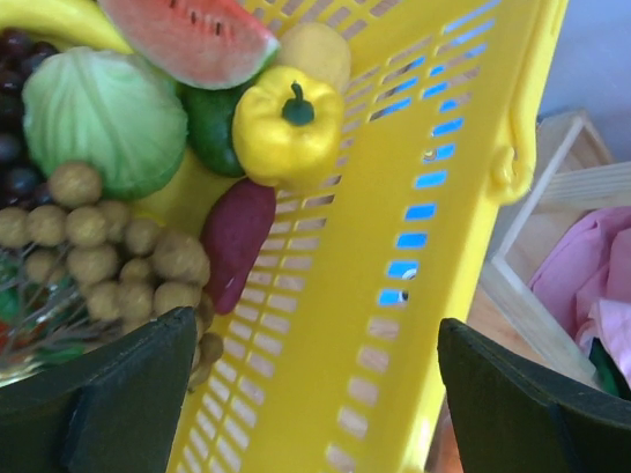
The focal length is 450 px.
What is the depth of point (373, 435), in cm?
20.0
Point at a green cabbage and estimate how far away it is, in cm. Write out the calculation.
Pixel: (99, 108)
Edge pixels: (96, 168), (115, 52)
Size in pixels = sqrt((115 - 96)^2 + (168 - 52)^2) = 118 px
Actual size: about 7.2 cm
Depth = focal length * actual size / size in pixels = 450 * 7.2 / 118 = 27.5 cm
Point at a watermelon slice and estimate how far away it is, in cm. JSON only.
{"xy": [190, 29], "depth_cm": 27.2}
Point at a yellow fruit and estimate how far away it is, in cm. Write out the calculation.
Pixel: (313, 47)
Edge pixels: (281, 36), (351, 66)
Size in pixels = sqrt((351 - 281)^2 + (66 - 36)^2) = 76 px
Actual size: about 5.5 cm
Depth = focal length * actual size / size in pixels = 450 * 5.5 / 76 = 32.6 cm
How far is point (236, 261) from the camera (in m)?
0.341
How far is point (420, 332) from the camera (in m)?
0.200
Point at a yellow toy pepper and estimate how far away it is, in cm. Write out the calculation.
Pixel: (288, 119)
Edge pixels: (275, 186), (300, 71)
Size in pixels = sqrt((300 - 275)^2 + (186 - 71)^2) = 118 px
Actual size: about 7.5 cm
Depth = focal length * actual size / size in pixels = 450 * 7.5 / 118 = 28.6 cm
